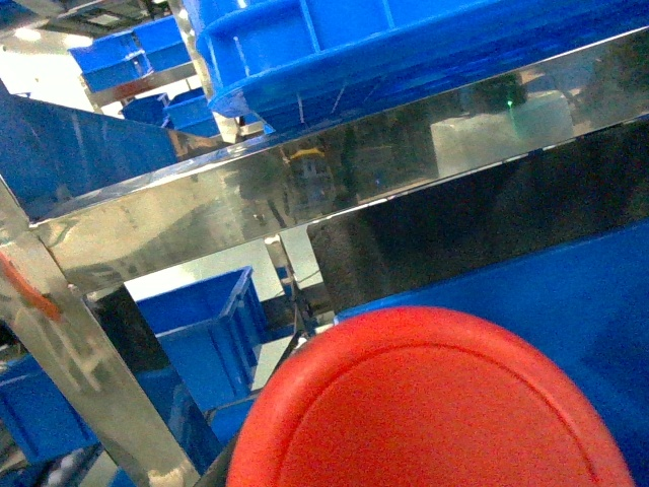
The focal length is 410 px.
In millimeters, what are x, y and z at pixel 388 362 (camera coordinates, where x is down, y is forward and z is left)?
(24, 86, -12)

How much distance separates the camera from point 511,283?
49.4cm

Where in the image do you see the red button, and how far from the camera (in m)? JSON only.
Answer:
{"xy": [431, 406], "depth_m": 0.083}

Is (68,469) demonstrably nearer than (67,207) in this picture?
No

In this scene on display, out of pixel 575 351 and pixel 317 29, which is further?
pixel 575 351

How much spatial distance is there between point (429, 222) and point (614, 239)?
0.731 feet

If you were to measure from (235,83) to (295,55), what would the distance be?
25mm

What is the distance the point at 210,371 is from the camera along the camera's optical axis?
0.707m

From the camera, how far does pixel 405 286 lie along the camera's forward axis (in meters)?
0.506

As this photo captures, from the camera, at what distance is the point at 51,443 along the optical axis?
2.316 feet

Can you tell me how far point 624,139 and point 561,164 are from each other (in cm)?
7.9

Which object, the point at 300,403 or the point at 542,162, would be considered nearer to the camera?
the point at 300,403

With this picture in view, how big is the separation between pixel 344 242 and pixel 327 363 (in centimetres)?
40.7

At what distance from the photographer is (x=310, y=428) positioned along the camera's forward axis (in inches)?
3.20

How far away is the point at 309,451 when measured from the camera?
0.080 meters

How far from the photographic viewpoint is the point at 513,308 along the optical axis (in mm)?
504

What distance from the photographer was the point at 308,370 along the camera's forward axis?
86 mm

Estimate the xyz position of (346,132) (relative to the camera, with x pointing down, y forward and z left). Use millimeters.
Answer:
(-45, 155, -5)
